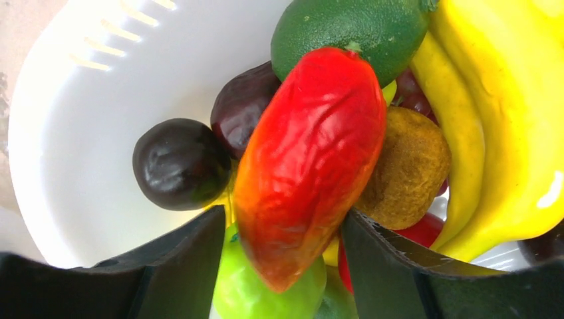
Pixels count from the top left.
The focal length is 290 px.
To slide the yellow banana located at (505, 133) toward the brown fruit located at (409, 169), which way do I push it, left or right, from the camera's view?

left

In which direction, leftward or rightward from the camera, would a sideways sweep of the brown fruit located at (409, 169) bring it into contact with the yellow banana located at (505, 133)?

rightward

